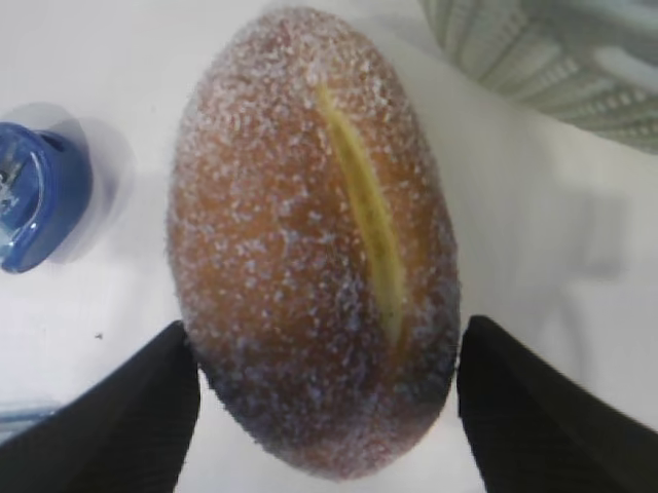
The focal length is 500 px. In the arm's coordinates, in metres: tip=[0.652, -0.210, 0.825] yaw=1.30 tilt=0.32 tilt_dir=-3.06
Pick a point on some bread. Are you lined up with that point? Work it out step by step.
Bread: pixel (309, 236)
Going straight down, the gripper lands at: (325, 332)
Offset right in the image ≈ 0.000 m
Offset up in the image ≈ 0.027 m
Image right, in the arm's axes = (cos(yaw), sin(yaw)) = (cos(1.30), sin(1.30)) = (0.267, 0.964)
Image up, in the arm's axes = (-sin(yaw), cos(yaw)) = (-0.964, 0.267)
Move = offset right × image right + offset up × image up = 0.000 × (0.267, 0.964) + 0.027 × (-0.964, 0.267) = (-0.026, 0.007) m
Target = tip + move = (0.652, -0.210) + (-0.026, 0.007) = (0.626, -0.203) m
Distance to move = √((-0.026)² + 0.007²) = 0.027 m
Lined up (within 0.02 m)? 0.027 ≥ 0.02, so no
